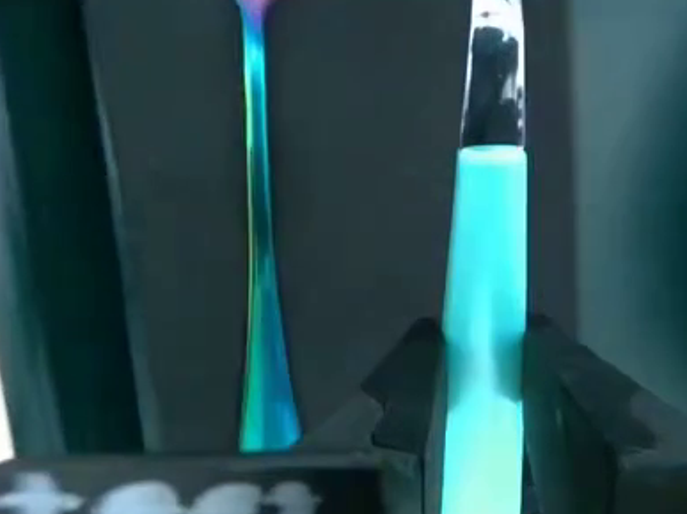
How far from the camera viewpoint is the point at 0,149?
14.3 cm

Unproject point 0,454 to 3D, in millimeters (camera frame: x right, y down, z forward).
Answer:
(-90, 52, 169)

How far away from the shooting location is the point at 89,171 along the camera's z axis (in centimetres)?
15.6

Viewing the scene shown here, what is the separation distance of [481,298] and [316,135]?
87mm

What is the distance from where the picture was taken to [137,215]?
0.532 ft

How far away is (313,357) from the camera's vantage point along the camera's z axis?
0.175 metres

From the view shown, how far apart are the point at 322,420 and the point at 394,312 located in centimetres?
3.9

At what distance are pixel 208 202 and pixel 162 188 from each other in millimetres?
12

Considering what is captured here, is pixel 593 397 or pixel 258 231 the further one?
pixel 258 231

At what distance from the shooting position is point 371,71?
0.163m

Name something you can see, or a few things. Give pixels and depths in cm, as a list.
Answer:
- teal-handled spoon [489, 222]: 9.1 cm
- black napkin [352, 186]: 16.8 cm
- iridescent fork [256, 222]: 16.5 cm

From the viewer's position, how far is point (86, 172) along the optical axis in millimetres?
156

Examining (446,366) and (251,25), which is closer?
(446,366)

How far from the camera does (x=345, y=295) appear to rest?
17.3 centimetres

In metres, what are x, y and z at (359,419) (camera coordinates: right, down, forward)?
(0.002, 0.019, 0.068)

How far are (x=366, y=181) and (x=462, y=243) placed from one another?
78mm

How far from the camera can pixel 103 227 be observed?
0.160 m
